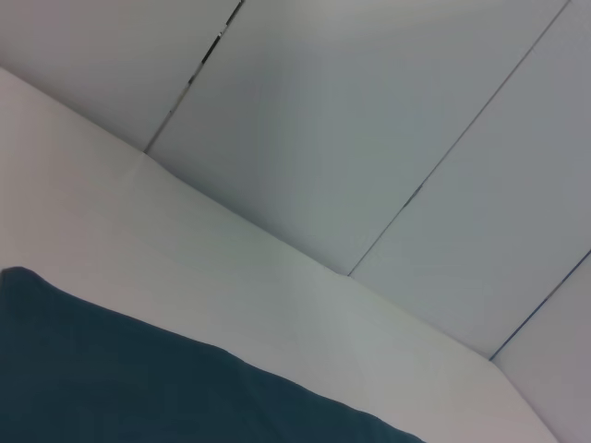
shallower of pixel [555, 160] and pixel [100, 286]: pixel [100, 286]
depth at pixel [185, 343] (centimetres): 46
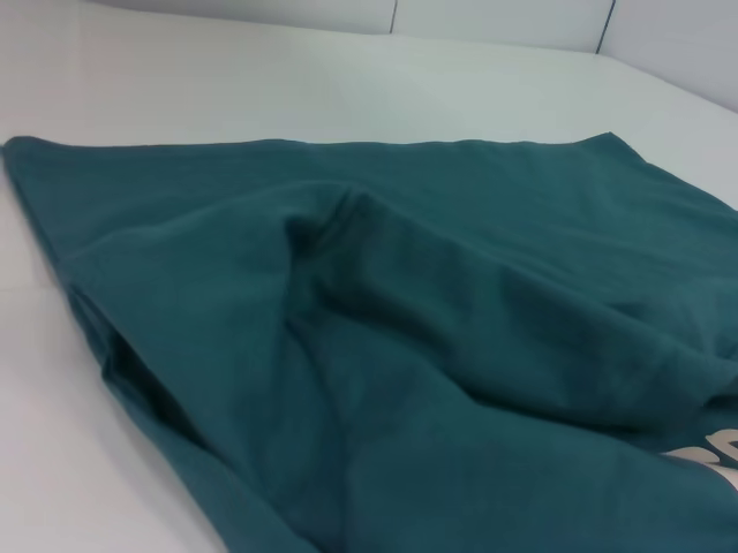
shallower of pixel [203, 396] and pixel [45, 259]: pixel [203, 396]
depth at pixel [596, 96] (centimetres): 88
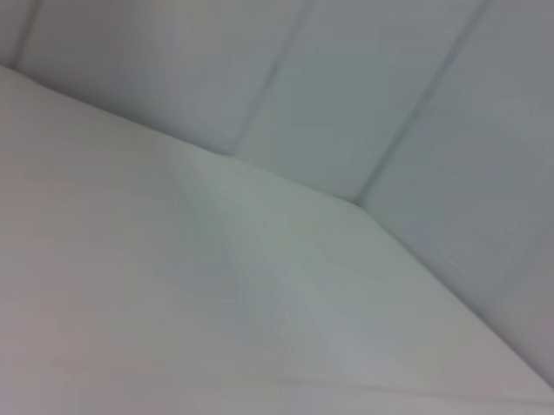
shallower of pixel [463, 157] and pixel [45, 142]: pixel [45, 142]
depth at pixel [374, 189] (centimetres): 126
